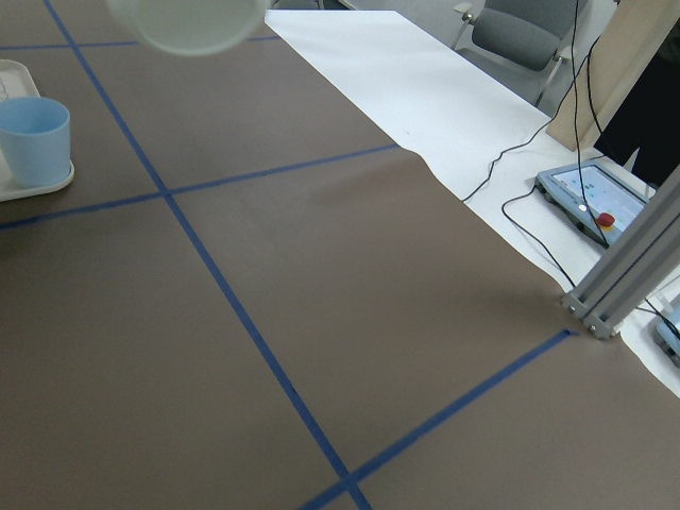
whether the surface at 651,466 is farther from the viewer than the surface at 324,153 Answer: nope
how far apart the surface at 183,479 and the surface at 310,479
[cm] Number only. Answer: 10.2
The surface at 183,479 or the surface at 371,168: which one is nearer the camera? Answer: surface at 183,479
What is the depth value of the surface at 217,276 in cm? Number only. Answer: 53.8
Out of the surface at 310,479 and the surface at 537,150, which is closer in? Answer: surface at 310,479
how far is the surface at 324,153 from the surface at 651,466 in real life
[cm] Number only. Answer: 56.8
Estimate how far the surface at 537,150 lies from the surface at 217,276 in the physical scene. [cm] Number only. Answer: 91.6
